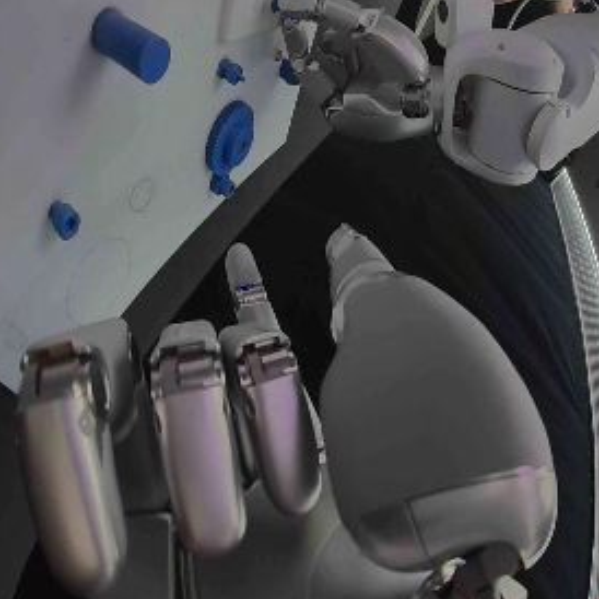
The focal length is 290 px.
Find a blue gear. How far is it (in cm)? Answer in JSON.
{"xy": [232, 134], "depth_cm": 24.2}
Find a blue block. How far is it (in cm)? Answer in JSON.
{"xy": [145, 53], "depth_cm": 8.3}
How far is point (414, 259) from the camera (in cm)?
103.5
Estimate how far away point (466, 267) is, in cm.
114.2
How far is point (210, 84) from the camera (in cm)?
19.7
